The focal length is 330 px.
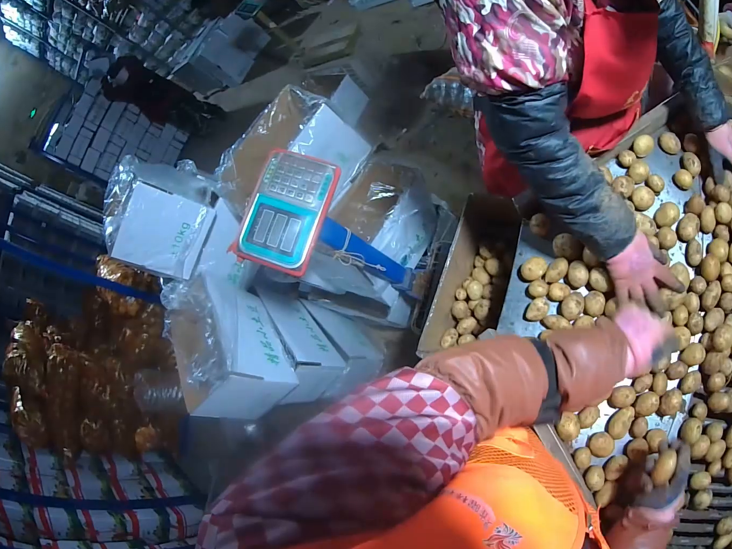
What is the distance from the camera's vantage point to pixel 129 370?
5.035 ft

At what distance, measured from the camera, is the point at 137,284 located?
1650mm

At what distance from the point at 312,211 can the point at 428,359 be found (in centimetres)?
41.4

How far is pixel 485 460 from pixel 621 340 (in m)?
0.219

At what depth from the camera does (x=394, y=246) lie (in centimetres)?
102.6

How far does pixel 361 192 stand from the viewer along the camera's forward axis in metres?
1.179

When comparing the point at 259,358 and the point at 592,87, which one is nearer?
the point at 592,87

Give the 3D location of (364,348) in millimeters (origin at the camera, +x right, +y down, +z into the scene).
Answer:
(-5, 324, 1428)

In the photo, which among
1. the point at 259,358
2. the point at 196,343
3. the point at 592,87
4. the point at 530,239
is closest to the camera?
the point at 592,87

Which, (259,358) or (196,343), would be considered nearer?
(259,358)

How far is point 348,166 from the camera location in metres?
1.039

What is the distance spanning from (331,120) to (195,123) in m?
2.766

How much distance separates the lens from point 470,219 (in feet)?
2.734

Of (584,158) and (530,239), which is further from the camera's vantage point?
(530,239)

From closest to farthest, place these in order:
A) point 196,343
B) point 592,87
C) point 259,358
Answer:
point 592,87 → point 259,358 → point 196,343

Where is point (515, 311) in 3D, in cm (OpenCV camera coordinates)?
(28.6, 7.5, 58.7)

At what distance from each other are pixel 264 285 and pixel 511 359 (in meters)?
1.089

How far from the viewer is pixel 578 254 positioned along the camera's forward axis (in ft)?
1.706

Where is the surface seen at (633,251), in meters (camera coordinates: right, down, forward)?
(0.433, -0.029, 0.404)

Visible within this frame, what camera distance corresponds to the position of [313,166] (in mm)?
657

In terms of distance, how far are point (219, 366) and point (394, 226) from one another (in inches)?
25.68

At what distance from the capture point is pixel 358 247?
95.1 cm

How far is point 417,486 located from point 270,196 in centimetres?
59.9
